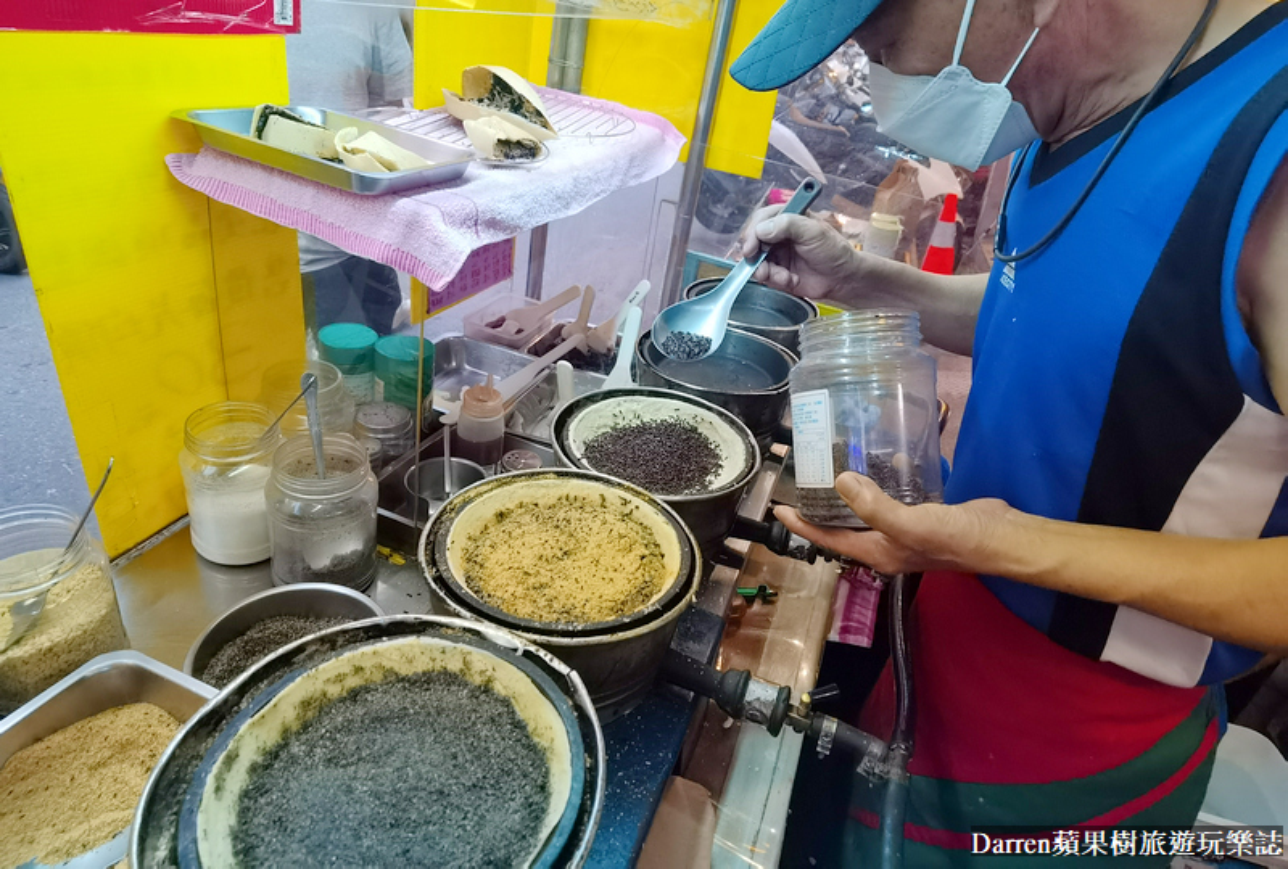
Prompt: the glass jar with white powder at pixel (229, 480) how wide
(in inches) Roughly is fine.
Response: 3in

Prompt: How far is the stainless steel tray at pixel (317, 168) from the metal bowl at pixel (577, 646)? (in inches) Roughly is fine.
Response: 18in

Prompt: If you measured the glass jar at pixel (863, 411) with a tape, what would you get along its longest side? (in inches) Roughly is fine.
Response: 7in

Prompt: Hey, how wide's the glass jar at pixel (863, 411)? (in inches) Roughly is fine.
Response: 5in

Prompt: Check the length of the glass jar with white powder at pixel (229, 480). (in inches) Roughly is fine.
Response: 6in

Prompt: What does the metal bowl at pixel (577, 646) measure lengthwise? (in inches) Roughly is fine.
Response: 7in

